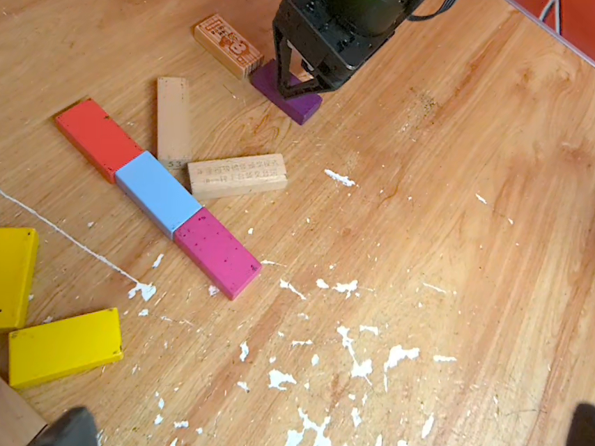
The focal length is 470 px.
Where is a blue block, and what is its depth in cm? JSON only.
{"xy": [145, 179], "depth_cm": 34.0}
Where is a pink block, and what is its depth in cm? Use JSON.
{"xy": [205, 240], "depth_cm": 33.3}
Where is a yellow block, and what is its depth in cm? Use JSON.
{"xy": [5, 254], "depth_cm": 29.1}
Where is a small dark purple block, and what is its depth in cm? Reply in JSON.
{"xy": [293, 109], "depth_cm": 41.8}
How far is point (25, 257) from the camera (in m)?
0.293
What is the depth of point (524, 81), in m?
0.552
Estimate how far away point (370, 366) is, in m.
0.338
